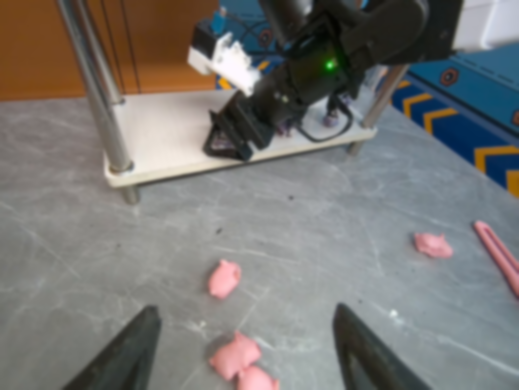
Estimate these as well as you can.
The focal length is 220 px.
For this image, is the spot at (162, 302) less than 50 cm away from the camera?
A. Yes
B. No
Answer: A. Yes
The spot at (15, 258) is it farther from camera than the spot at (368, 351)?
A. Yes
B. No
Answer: A. Yes
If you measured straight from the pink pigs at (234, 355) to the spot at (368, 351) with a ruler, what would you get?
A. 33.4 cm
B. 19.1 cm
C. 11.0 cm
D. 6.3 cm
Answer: B. 19.1 cm
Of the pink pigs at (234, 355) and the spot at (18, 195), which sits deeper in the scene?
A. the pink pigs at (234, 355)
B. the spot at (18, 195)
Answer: B. the spot at (18, 195)
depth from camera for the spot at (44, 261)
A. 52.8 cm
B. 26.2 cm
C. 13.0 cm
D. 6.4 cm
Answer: B. 26.2 cm
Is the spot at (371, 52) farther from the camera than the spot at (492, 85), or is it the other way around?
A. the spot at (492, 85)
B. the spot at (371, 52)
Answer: A. the spot at (492, 85)
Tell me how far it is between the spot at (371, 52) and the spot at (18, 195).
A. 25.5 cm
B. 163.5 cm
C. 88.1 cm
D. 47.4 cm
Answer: D. 47.4 cm
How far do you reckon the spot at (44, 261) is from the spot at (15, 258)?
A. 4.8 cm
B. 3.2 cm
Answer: B. 3.2 cm
